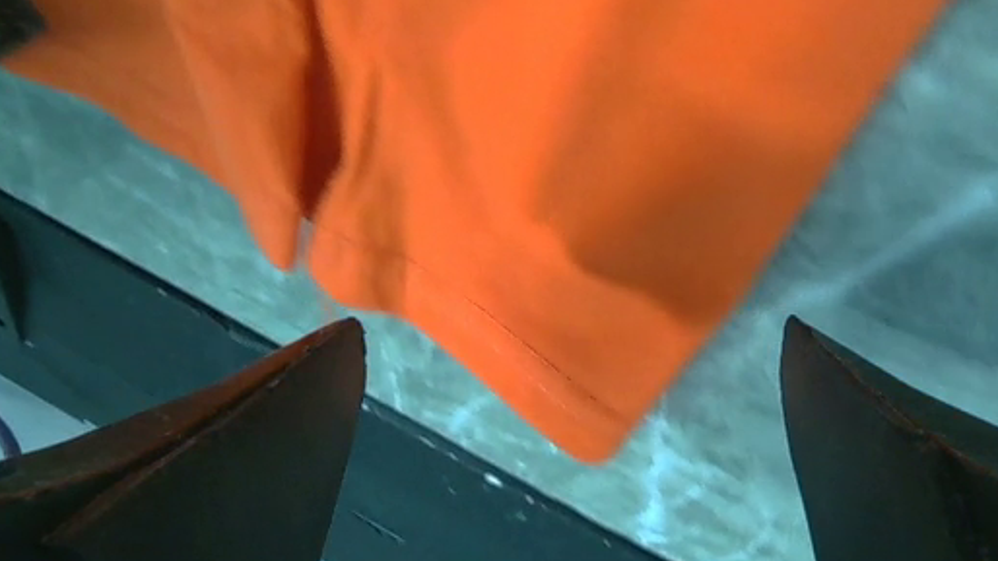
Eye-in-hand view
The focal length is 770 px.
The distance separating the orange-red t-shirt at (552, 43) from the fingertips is 5.8 centimetres.
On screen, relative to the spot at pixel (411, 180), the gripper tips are lower.
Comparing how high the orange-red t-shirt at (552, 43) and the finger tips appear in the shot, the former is higher.
